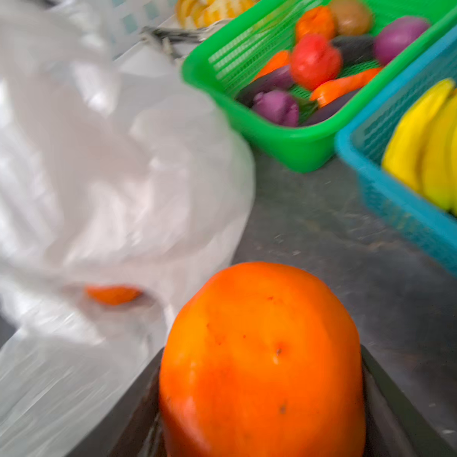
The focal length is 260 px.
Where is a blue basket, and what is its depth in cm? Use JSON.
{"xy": [411, 211], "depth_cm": 20.6}
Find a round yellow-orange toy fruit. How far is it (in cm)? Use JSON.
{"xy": [261, 375], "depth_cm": 6.6}
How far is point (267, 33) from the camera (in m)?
0.427
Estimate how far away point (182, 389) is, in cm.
6.6
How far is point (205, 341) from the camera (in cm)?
7.0
